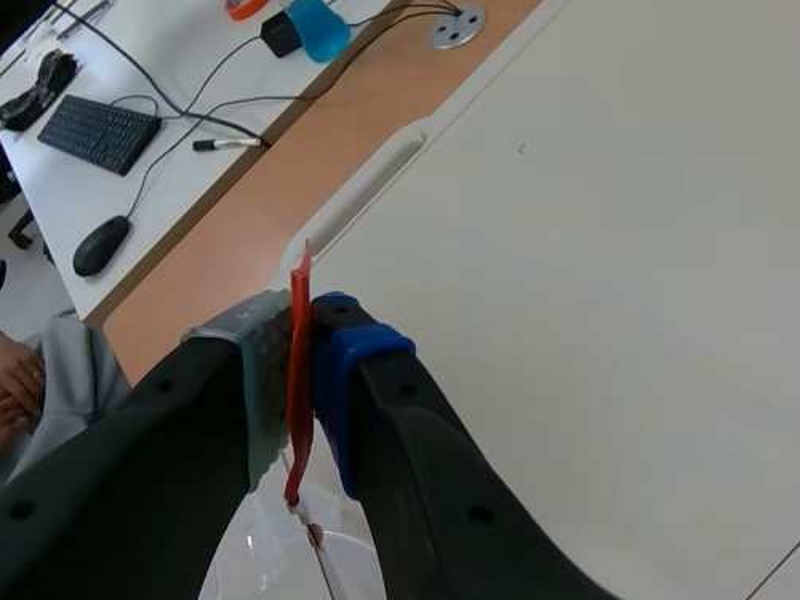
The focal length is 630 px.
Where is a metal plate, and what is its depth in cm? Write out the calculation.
Position in the image: (450, 32)
Endpoints: (432, 43), (485, 10)
Span in the image = √((485 - 432)² + (43 - 10)²) = 62 px
Real span ≈ 7.5 cm
Depth = focal length · real span / span in the image = 630 · 7.5 / 62 = 76.2 cm
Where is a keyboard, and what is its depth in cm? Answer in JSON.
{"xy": [109, 136], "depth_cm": 108.2}
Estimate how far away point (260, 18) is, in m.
1.050
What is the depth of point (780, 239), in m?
0.244
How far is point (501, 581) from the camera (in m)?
0.058
